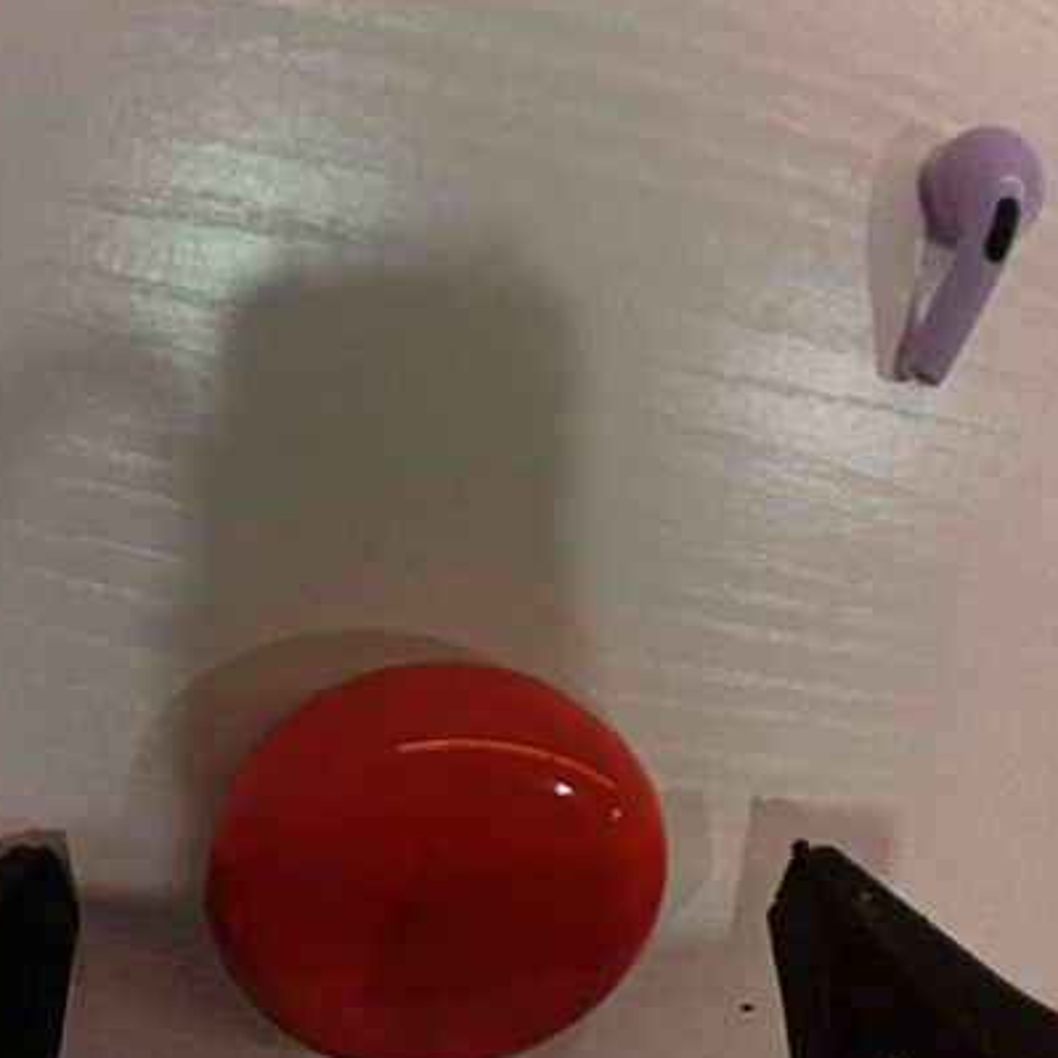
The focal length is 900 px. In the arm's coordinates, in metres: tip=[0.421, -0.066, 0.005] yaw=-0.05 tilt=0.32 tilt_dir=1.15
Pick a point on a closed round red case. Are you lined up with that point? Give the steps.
Closed round red case: at (433, 863)
Spot straight below the gripper: (421, 911)
Error right in the picture ≈ 0.000 m
Error up in the picture ≈ 0.014 m
Picture right, in the arm's axes = (cos(yaw), sin(yaw)) = (cos(-0.05), sin(-0.05)) = (0.999, -0.050)
Picture up, in the arm's axes = (-sin(yaw), cos(yaw)) = (0.050, 0.999)
Move = error right × picture right + error up × picture up = 0.000 × (0.999, -0.050) + 0.014 × (0.050, 0.999) = (0.001, 0.014) m
Target = tip + move = (0.421, -0.066) + (0.001, 0.014) = (0.422, -0.052) m
Distance to move = √(0.001² + 0.014²) = 0.014 m
Lined up (within 0.02 m)? 0.014 < 0.02, so yes
